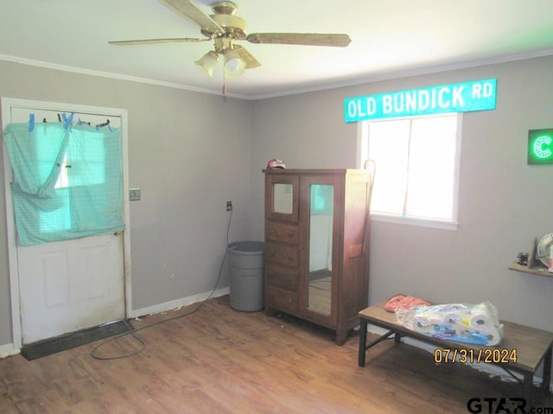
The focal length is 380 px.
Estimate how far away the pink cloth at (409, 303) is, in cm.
303.8
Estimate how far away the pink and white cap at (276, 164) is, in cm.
374.0
